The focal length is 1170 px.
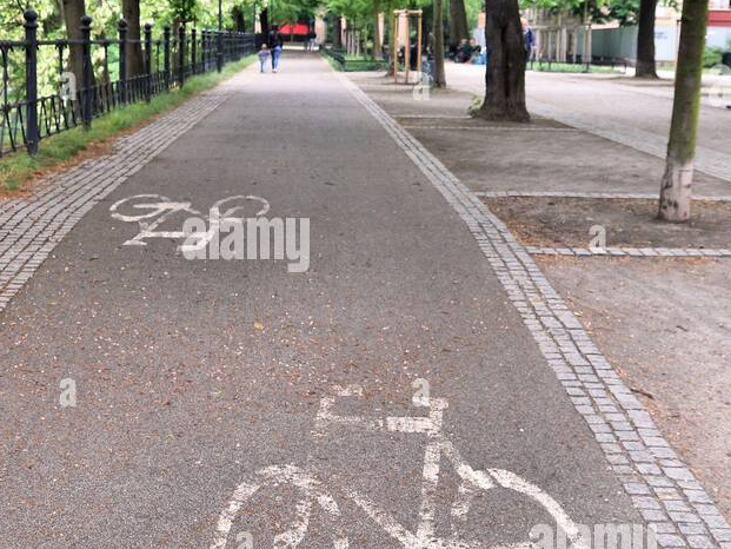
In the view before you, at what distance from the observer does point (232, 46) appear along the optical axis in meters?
59.3

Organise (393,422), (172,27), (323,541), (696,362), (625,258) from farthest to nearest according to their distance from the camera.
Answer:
(172,27), (625,258), (696,362), (393,422), (323,541)

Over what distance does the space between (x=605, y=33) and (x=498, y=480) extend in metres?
71.4

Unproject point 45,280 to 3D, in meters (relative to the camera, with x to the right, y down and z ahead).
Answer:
(-2.36, 0.05, 8.45)

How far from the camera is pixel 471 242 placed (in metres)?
10.3

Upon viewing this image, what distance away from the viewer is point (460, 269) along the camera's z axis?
362 inches

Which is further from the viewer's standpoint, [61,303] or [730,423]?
[61,303]

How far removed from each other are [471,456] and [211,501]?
131 cm

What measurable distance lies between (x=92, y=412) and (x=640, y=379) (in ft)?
10.1

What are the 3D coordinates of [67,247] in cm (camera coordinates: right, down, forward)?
(-249, -22, 960)

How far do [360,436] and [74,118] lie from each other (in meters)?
14.4

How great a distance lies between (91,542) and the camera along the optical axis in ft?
14.5

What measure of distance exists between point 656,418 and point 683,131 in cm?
570

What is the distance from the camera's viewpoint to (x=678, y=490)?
17.2ft

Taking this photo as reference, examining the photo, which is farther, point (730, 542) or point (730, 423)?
point (730, 423)

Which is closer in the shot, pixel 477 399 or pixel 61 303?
pixel 477 399

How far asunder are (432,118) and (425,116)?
705 mm

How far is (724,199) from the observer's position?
43.0 ft

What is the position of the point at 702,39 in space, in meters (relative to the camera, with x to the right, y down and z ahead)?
(3.02, -2.12, 10.99)

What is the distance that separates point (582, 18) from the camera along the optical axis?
71022mm

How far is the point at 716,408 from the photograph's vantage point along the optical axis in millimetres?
6350

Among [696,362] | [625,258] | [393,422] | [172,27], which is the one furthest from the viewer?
[172,27]

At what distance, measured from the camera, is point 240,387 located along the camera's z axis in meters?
6.31
